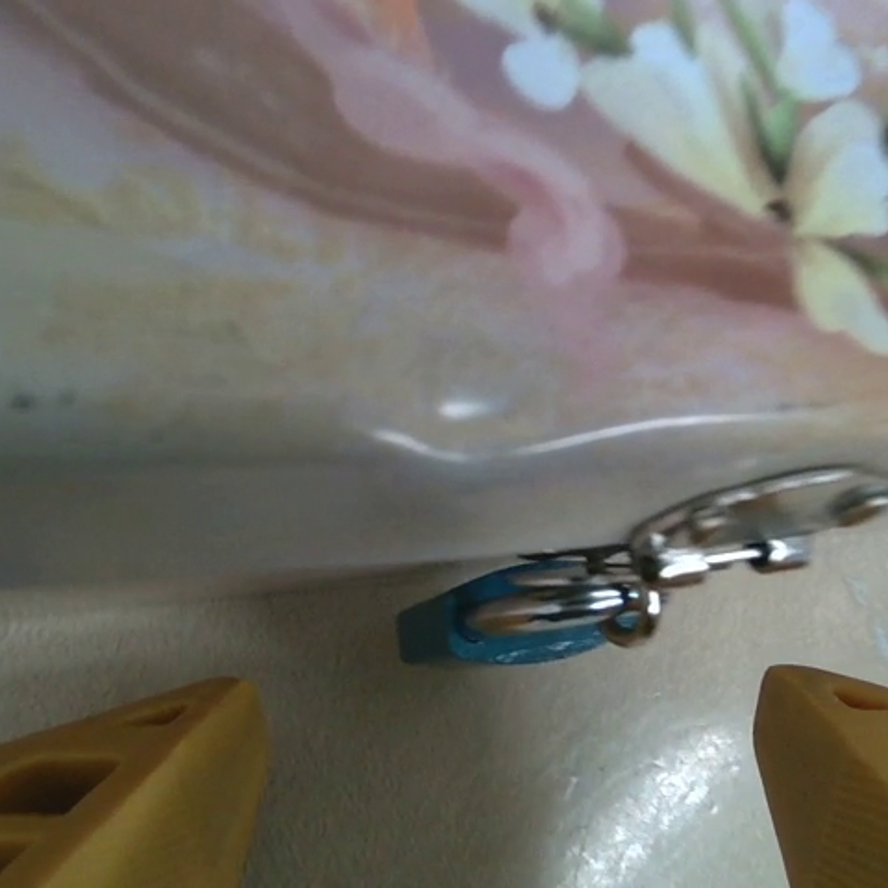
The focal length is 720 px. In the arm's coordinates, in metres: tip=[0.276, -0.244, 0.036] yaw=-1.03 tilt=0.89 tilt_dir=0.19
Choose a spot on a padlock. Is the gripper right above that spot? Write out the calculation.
Padlock: pixel (524, 620)
Spot straight below the gripper: (447, 704)
Offset right in the image ≈ -0.002 m
Offset up in the image ≈ 0.009 m
Image right, in the arm's axes = (cos(yaw), sin(yaw)) = (cos(-1.03), sin(-1.03)) = (0.515, -0.857)
Image up, in the arm's axes = (-sin(yaw), cos(yaw)) = (0.857, 0.515)
Move = offset right * image right + offset up * image up = -0.002 * (0.515, -0.857) + 0.009 * (0.857, 0.515) = (0.007, 0.006) m
Target = tip + move = (0.276, -0.244) + (0.007, 0.006) = (0.283, -0.238) m
Length of the move = sqrt(0.007^2 + 0.006^2) = 0.009 m
Lined up (within 0.02 m)? 0.009 < 0.02, so yes
